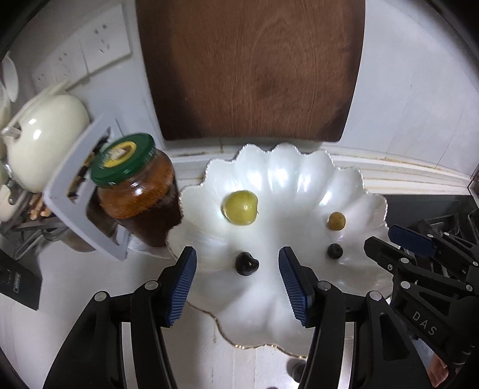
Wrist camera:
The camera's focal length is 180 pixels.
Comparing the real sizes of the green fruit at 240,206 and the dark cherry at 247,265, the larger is the green fruit.
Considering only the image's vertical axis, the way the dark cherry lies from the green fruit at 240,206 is down.
